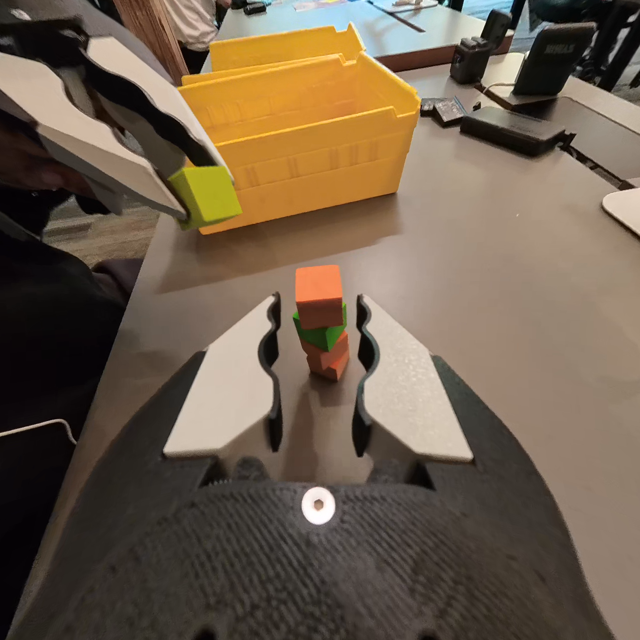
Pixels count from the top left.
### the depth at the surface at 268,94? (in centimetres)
Close to 40 centimetres.

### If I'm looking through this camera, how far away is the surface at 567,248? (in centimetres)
That's 28 centimetres.

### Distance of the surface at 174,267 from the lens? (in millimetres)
320 millimetres.

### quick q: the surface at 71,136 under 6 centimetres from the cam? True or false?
False

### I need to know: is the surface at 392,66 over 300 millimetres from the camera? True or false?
True

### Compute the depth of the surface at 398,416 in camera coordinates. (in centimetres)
The depth is 7 centimetres.

